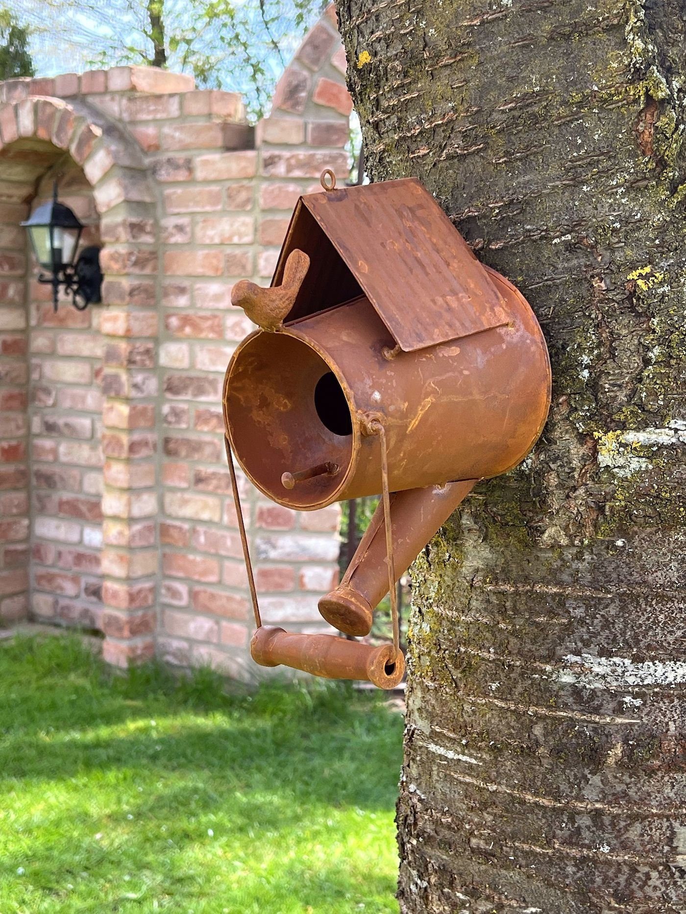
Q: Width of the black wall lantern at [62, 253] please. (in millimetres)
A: Somewhere near 196 mm.
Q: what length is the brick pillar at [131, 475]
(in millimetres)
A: 1273 mm end to end.
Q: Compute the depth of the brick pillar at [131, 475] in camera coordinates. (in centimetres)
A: Depth: 468.4 cm.
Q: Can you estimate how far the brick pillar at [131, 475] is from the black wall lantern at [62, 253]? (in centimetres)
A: It's about 77.7 cm.
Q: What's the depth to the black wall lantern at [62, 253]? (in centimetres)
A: The depth is 488.9 cm.
